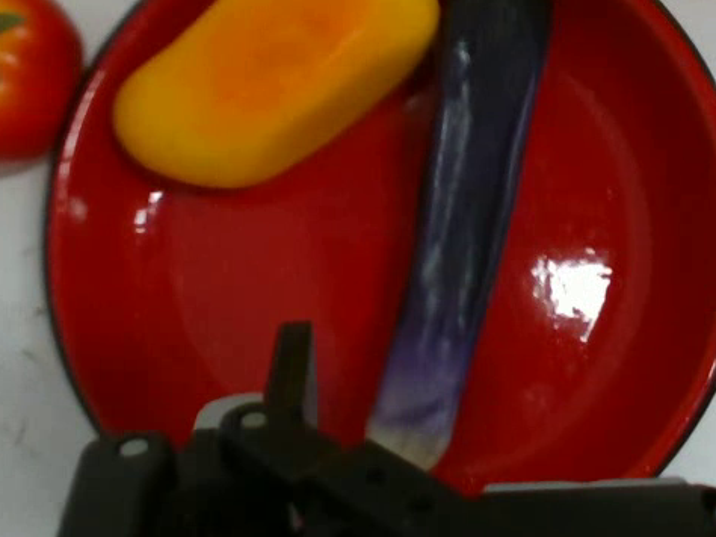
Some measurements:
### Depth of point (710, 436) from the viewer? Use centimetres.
approx. 33.5 cm

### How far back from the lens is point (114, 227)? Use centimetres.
approx. 33.7 cm

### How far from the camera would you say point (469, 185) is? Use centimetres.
approx. 30.9 cm

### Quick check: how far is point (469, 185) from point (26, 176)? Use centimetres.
approx. 17.2 cm

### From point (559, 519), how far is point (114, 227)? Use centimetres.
approx. 25.5 cm

